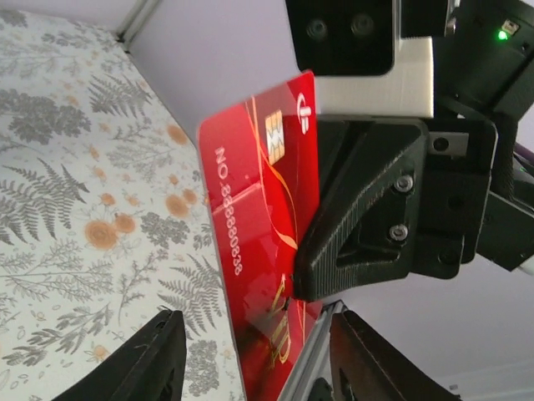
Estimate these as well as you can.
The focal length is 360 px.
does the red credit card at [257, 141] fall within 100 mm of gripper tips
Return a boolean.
True
